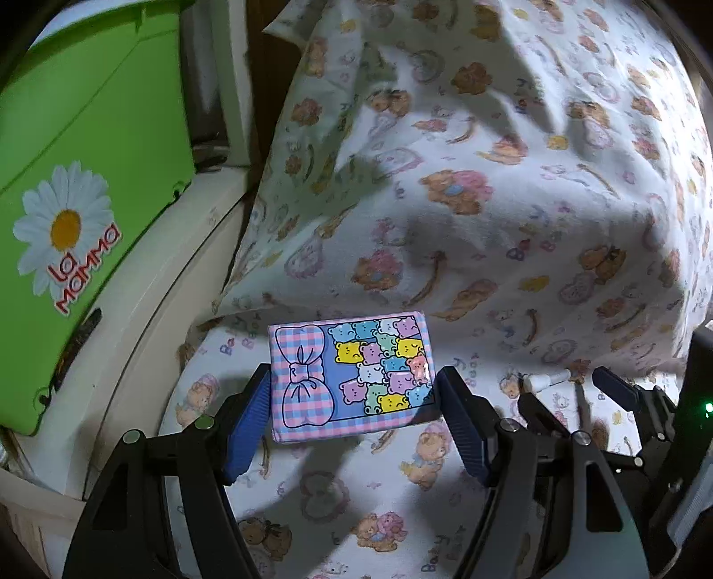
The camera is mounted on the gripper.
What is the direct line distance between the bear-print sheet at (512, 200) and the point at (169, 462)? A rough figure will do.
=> 0.16 metres
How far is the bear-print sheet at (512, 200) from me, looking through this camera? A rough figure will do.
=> 0.10 metres
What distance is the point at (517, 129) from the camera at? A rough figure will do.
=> 0.13 metres
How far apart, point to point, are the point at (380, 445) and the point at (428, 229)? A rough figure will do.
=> 0.13 metres
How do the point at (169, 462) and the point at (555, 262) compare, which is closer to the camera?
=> the point at (169, 462)
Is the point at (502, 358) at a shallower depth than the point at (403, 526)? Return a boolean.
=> false
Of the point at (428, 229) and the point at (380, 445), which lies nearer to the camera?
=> the point at (428, 229)
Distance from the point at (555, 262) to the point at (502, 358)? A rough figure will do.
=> 0.10 metres
